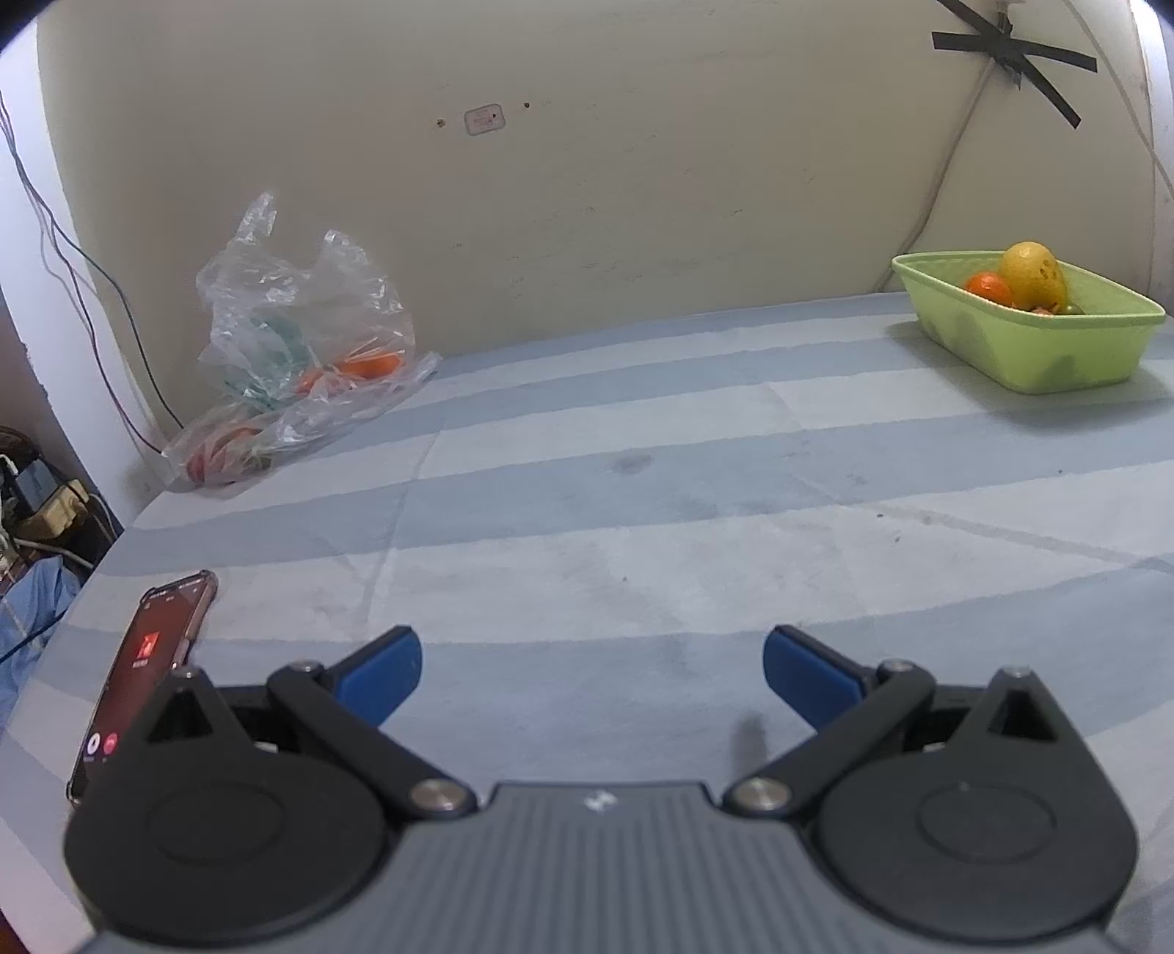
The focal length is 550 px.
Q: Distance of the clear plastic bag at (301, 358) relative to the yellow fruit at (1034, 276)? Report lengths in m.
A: 0.618 m
